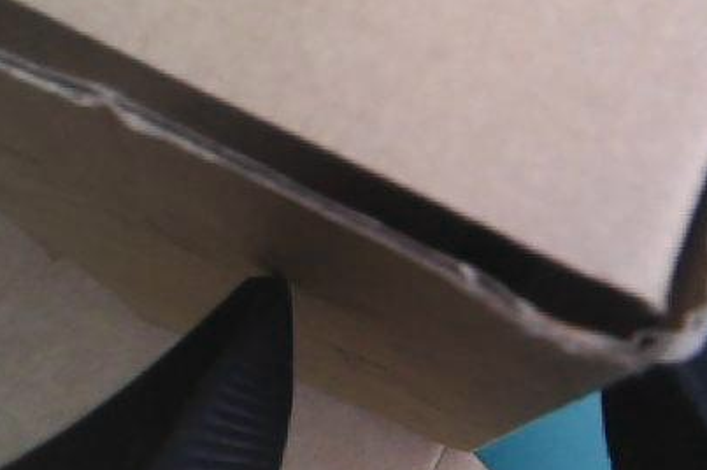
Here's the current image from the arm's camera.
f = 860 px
Operator: Which direction along the image's vertical axis must the gripper shift to point at the box at (x=395, y=21)?
Robot: up
Operator: Which way, and how far, should the hand shift sideways to be centered on the box at (x=395, y=21), in mm?
Robot: left 5 mm
